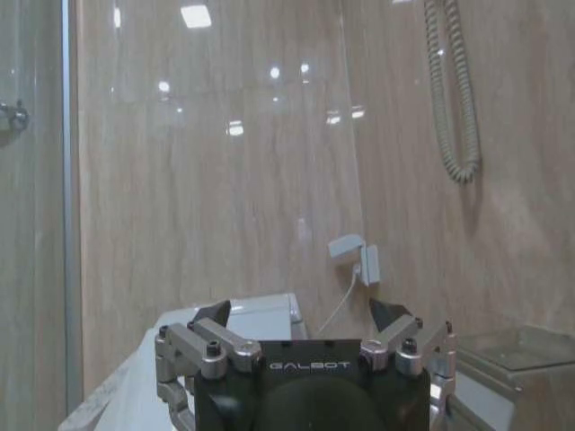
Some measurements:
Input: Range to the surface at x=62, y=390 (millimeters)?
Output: Roughly 989 mm
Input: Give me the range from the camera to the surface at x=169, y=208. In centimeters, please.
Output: Roughly 109 cm
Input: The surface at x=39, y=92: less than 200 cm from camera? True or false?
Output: True
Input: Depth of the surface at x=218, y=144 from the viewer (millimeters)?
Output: Roughly 1114 mm
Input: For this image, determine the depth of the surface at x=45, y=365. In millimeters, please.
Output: Roughly 956 mm
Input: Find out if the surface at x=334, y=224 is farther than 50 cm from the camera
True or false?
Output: True
